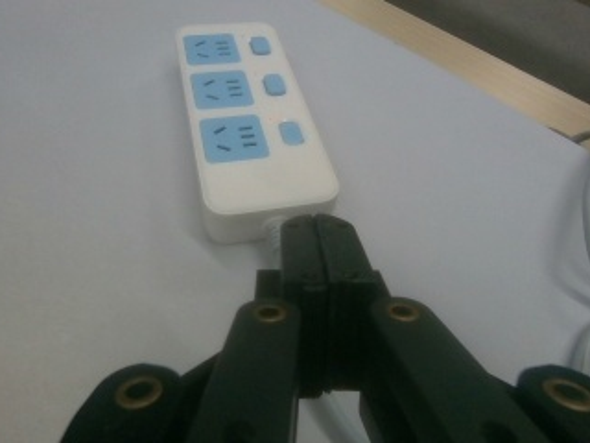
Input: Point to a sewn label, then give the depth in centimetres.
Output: I can't see the sewn label here.
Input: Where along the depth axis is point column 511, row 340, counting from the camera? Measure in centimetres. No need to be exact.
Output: Around 21 cm.
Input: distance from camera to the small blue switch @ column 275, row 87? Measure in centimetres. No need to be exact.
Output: 25 cm or so.
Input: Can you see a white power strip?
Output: yes
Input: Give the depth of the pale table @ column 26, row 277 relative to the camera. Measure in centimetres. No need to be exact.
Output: 19 cm from the camera.
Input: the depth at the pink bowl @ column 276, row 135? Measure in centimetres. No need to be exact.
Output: I don't see a pink bowl.
